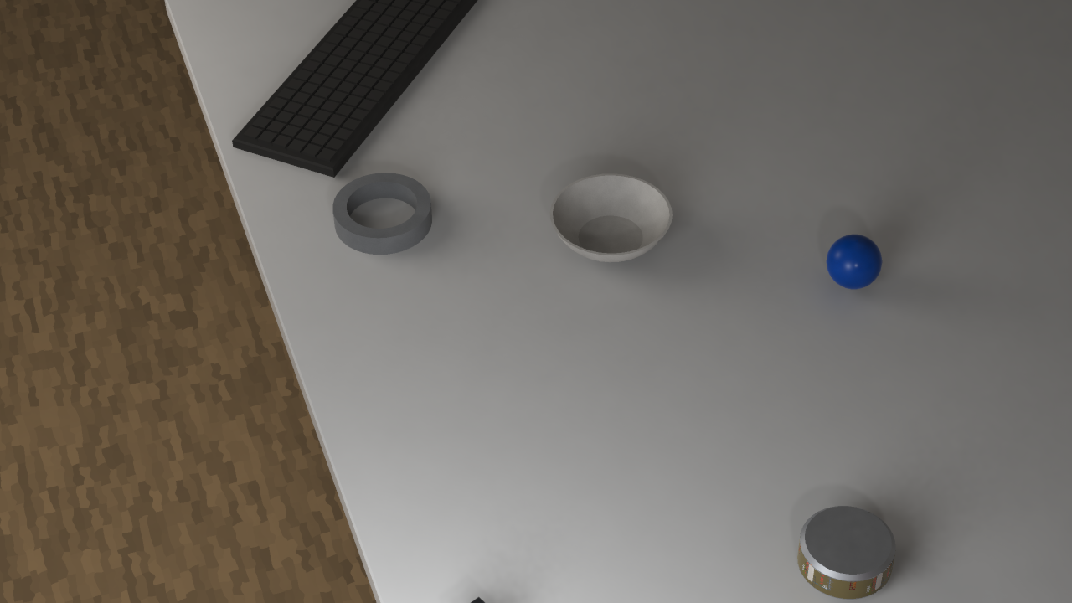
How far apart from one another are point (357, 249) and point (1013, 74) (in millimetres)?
802

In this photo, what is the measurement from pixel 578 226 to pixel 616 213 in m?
0.047

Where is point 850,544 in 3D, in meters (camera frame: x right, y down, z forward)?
(0.280, 0.216, 1.712)

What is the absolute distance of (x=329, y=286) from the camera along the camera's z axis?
2009mm

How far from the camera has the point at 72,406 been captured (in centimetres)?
297.1

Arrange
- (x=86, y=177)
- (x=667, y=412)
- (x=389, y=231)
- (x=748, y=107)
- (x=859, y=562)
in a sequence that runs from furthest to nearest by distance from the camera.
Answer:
(x=86, y=177)
(x=748, y=107)
(x=389, y=231)
(x=667, y=412)
(x=859, y=562)

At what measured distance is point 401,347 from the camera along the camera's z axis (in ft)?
6.378

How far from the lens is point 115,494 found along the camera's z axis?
2.844 m

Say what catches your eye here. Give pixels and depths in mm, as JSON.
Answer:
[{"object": "ball", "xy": [853, 261], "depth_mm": 1955}, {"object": "bowl", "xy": [610, 217], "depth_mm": 2073}]

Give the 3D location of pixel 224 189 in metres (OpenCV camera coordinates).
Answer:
(-0.539, -0.193, 3.330)

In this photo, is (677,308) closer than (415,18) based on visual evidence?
Yes

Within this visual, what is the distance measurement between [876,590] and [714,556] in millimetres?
147

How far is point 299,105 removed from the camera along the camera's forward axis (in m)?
2.198

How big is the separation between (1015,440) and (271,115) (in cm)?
90.1

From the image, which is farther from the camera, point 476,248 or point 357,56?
point 357,56

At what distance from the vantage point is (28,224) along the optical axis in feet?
10.740

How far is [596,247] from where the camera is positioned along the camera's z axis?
2.039 m

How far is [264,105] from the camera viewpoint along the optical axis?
220.4cm
